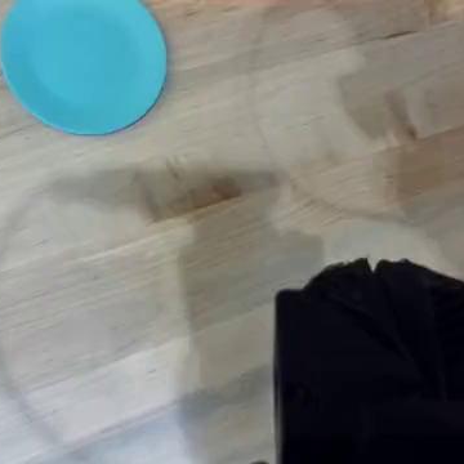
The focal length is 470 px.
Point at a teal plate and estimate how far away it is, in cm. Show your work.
Pixel: (84, 63)
Edges: (1, 67), (165, 67)
Size in pixels = 165 − 1 = 164 px
Actual size ≈ 11.3 cm
Distance = focal length × actual size ÷ size in pixels = 470 × 11.3 ÷ 164 = 32.4 cm
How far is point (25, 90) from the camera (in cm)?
33.4
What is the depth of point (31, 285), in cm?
34.5
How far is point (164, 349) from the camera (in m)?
0.367
